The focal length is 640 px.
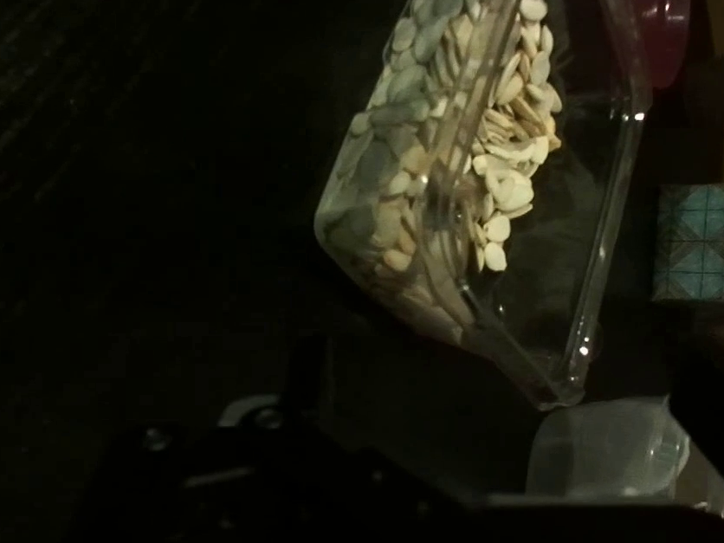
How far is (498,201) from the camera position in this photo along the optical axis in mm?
288

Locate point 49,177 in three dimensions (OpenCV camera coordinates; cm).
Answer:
(-7.8, -2.4, 16.2)

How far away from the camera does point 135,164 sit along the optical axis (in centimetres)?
18.0

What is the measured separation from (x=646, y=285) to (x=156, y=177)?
1.646ft

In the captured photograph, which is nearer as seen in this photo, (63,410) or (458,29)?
(63,410)

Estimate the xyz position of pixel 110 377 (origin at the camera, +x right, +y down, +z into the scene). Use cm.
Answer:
(-6.9, 2.9, 17.6)

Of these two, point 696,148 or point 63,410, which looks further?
point 696,148

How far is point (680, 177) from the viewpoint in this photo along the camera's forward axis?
639 millimetres

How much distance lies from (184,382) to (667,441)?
0.807 feet

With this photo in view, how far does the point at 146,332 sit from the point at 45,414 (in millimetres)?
34

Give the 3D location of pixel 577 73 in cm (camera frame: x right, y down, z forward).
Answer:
(10.4, -9.6, 30.7)

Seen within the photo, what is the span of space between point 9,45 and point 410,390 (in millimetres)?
201

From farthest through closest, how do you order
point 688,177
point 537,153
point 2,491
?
1. point 688,177
2. point 537,153
3. point 2,491

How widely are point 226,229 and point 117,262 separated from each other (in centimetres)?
3.9

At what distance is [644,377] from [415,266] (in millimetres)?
443

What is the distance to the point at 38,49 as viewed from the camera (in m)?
0.160

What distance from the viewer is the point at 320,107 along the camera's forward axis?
23.7cm

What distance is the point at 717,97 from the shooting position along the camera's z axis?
2.025 feet

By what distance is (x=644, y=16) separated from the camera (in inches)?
19.48

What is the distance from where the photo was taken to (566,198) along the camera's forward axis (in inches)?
11.86

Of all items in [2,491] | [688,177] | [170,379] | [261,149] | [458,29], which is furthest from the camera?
[688,177]

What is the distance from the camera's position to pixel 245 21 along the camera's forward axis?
20.9cm

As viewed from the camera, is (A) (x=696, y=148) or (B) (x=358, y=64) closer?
(B) (x=358, y=64)
